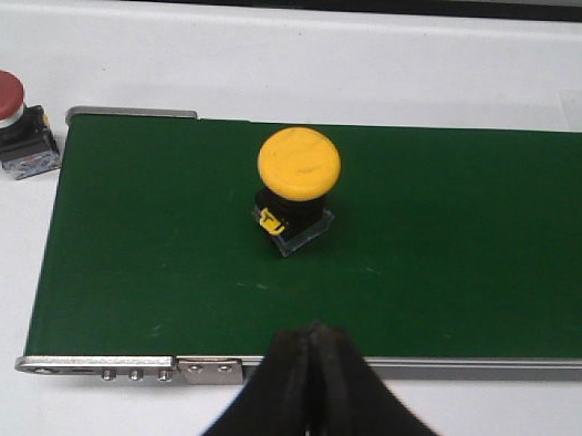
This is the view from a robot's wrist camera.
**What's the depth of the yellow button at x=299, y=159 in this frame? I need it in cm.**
25.6

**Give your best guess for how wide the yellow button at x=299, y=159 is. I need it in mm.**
39

